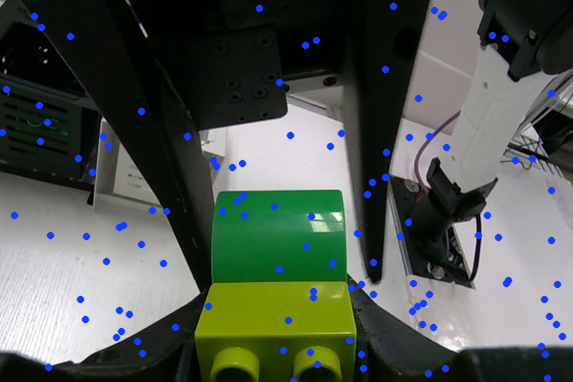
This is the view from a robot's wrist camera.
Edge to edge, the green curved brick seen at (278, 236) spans 3 centimetres.
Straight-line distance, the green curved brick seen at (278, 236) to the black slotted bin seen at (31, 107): 35 centimetres.
